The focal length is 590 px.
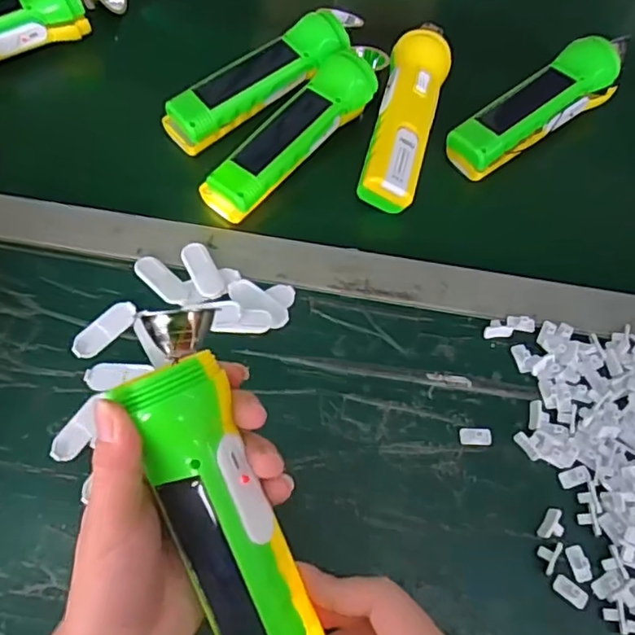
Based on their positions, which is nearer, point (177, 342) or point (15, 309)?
point (177, 342)

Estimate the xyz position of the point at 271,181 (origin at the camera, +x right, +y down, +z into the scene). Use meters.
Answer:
(-0.036, -0.105, 0.453)

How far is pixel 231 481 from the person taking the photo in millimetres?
248

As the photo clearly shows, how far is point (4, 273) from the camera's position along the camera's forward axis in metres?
0.433

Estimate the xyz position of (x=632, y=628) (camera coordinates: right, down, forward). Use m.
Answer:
(0.188, 0.185, 0.349)

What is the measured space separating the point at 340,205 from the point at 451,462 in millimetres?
239

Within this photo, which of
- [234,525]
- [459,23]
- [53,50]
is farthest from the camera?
[459,23]

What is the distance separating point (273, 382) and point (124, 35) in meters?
0.400

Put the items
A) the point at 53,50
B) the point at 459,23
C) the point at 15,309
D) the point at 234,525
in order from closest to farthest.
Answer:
the point at 234,525, the point at 15,309, the point at 53,50, the point at 459,23

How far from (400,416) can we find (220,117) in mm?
280

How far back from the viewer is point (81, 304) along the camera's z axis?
428mm

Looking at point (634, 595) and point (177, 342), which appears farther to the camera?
point (634, 595)

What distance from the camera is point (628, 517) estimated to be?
36.9 cm

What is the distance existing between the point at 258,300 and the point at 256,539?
0.681 ft

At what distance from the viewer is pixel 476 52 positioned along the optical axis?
2.162 feet

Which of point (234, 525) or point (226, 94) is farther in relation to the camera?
point (226, 94)

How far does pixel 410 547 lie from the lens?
1.209 feet

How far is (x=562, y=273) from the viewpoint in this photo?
44.34 inches

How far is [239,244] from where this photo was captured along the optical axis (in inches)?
17.87

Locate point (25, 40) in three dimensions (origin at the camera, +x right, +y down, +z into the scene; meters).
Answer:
(-0.261, -0.247, 0.522)

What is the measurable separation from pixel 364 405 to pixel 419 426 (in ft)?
0.131

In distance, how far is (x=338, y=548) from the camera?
36.9 centimetres

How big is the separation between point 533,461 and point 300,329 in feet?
0.598
